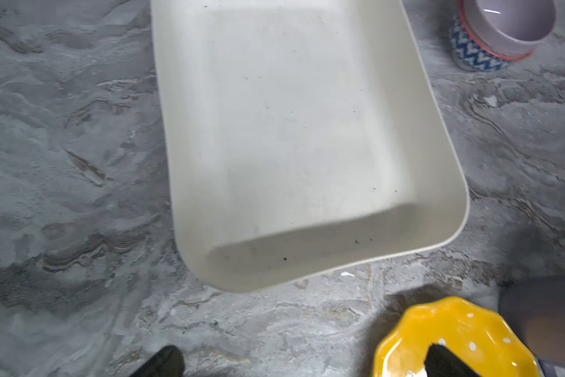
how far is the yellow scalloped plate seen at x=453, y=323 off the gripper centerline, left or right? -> 15.7 cm to the right.
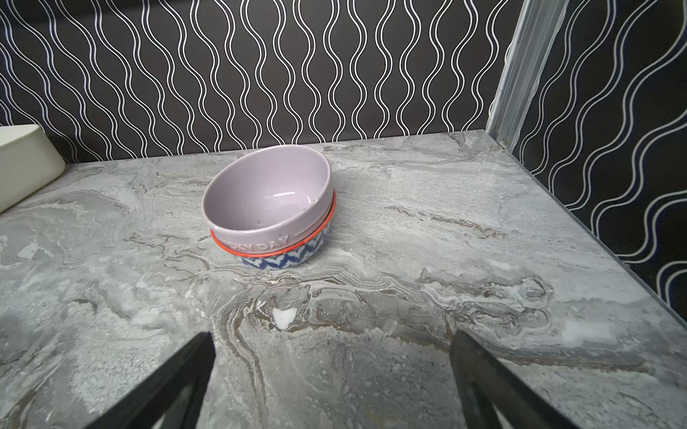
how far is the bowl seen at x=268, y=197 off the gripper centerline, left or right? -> 6.5 cm to the left.
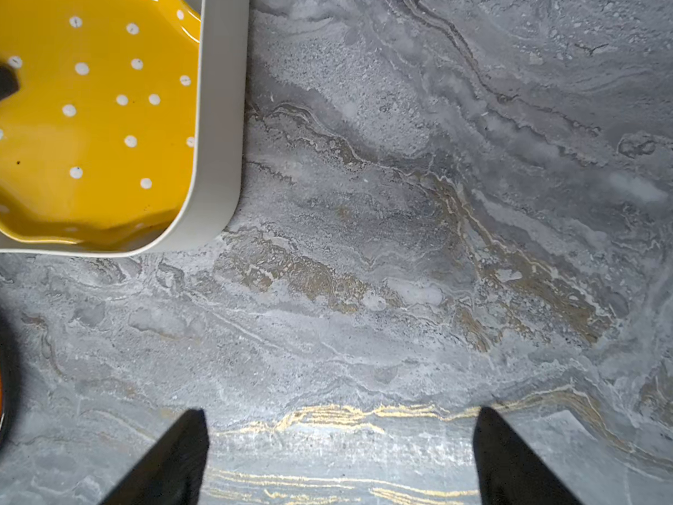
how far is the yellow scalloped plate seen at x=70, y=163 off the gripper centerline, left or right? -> 18.3 cm to the left.
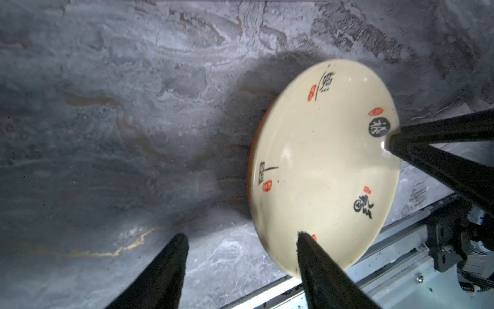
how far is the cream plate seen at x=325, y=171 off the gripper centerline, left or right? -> 7.8 cm to the right.
